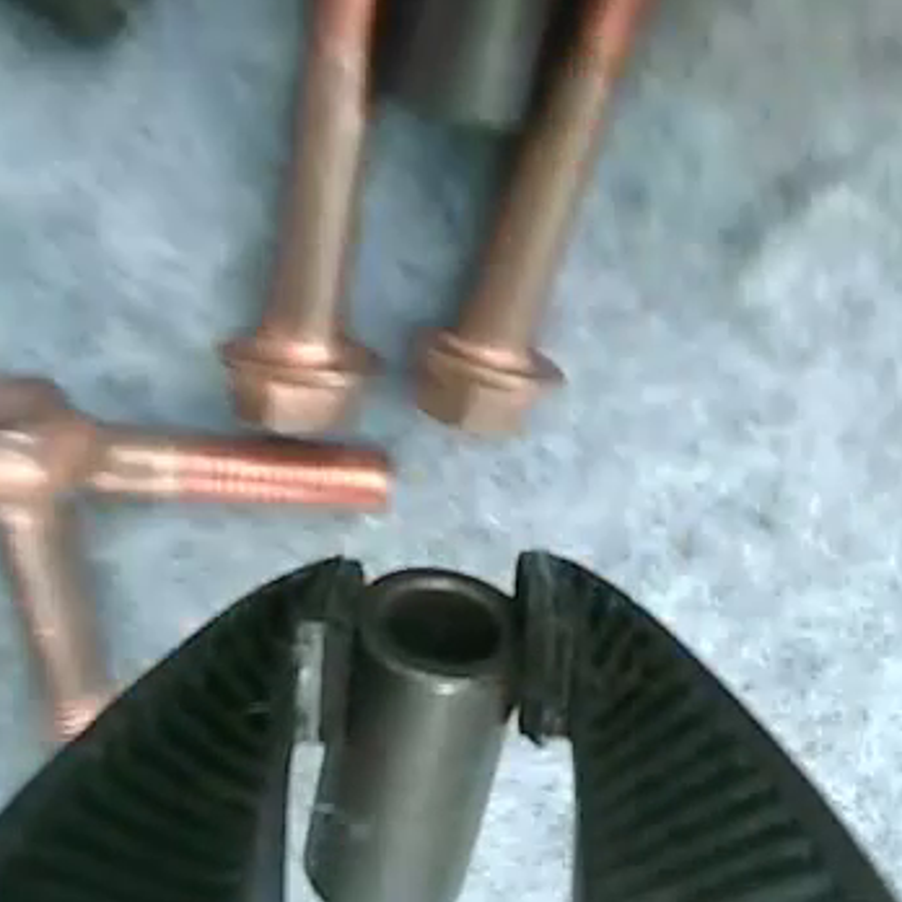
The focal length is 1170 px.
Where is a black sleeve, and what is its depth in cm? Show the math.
Location: (405, 786)
Edge pixels: (321, 734), (495, 763)
Span in the image = √((495 − 321)² + (763 − 734)²) = 176 px
True span ≈ 1.8 cm
Distance = focal length × true span ÷ span in the image = 1170 × 1.8 ÷ 176 = 12.0 cm
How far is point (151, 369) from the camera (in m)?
0.155
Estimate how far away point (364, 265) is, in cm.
15.2
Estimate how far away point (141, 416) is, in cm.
15.8
